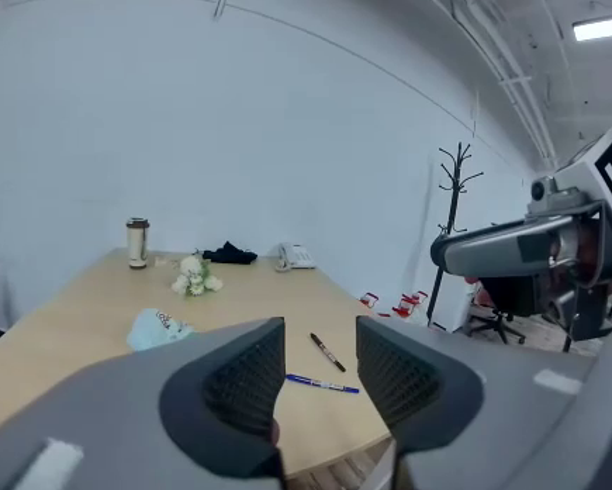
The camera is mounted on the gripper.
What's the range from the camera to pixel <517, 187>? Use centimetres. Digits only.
269.4

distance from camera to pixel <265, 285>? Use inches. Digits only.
32.5

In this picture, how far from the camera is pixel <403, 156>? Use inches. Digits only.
57.6

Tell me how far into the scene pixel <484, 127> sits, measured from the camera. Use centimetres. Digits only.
196.2

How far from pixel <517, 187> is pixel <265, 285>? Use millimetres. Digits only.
4525

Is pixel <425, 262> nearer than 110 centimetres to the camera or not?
No.

